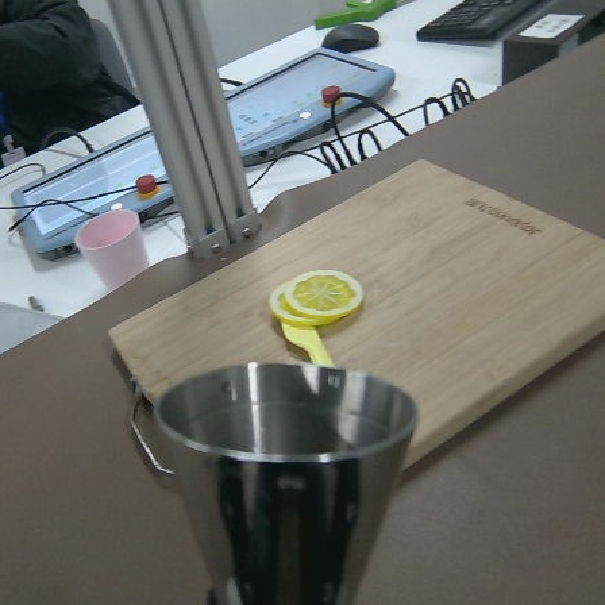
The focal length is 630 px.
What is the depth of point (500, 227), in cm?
48.6
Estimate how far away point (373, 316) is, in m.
0.448
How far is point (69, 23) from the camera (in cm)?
117.1
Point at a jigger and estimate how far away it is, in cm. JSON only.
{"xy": [288, 470], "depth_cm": 14.1}
